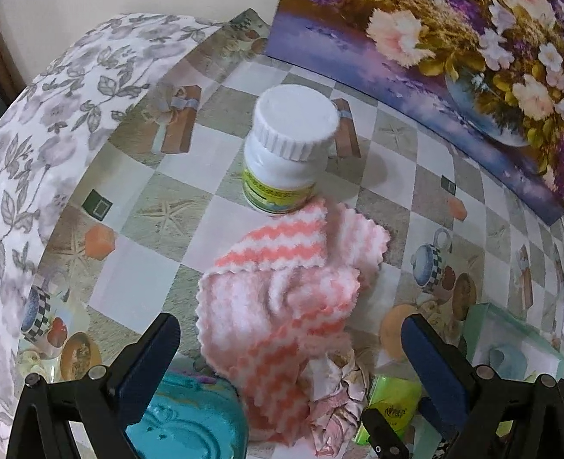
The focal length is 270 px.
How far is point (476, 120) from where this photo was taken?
0.270 m

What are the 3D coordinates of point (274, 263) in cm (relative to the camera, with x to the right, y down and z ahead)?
(-0.6, 2.6, 20.1)

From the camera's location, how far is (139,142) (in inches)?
8.65

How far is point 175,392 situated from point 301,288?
122 mm

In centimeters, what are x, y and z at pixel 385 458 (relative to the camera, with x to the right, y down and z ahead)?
(6.5, 14.4, 11.2)

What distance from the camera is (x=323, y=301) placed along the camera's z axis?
18.4cm

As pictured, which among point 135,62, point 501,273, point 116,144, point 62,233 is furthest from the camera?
point 135,62

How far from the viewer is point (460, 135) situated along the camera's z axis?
297mm

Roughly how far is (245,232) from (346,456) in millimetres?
222

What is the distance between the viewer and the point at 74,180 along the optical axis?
20.9 cm

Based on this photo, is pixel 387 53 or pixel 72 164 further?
pixel 387 53

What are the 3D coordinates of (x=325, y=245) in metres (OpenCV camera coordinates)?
(0.034, 0.012, 0.206)

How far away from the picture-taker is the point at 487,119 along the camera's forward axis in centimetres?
26.0

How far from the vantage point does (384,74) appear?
27.9 cm

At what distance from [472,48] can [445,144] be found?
14.8 centimetres

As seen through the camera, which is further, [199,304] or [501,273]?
[501,273]

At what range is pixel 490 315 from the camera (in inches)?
8.71

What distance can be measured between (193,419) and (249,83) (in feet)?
1.062

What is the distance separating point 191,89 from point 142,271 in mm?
201

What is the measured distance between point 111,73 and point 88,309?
307 millimetres

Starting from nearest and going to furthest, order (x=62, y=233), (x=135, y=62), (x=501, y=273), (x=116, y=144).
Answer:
(x=62, y=233) → (x=116, y=144) → (x=501, y=273) → (x=135, y=62)

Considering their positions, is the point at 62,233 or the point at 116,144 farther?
the point at 116,144

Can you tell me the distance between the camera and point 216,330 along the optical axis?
0.609 ft
